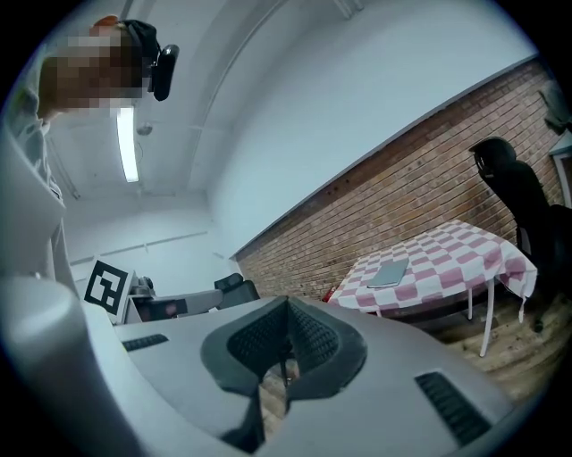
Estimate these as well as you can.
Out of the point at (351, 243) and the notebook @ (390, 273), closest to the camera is the notebook @ (390, 273).
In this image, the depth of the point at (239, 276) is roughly 1.51 m.
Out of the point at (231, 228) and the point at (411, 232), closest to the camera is the point at (411, 232).
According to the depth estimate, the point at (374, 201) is 0.92 m from the camera.
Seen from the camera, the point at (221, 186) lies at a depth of 2.24 m.
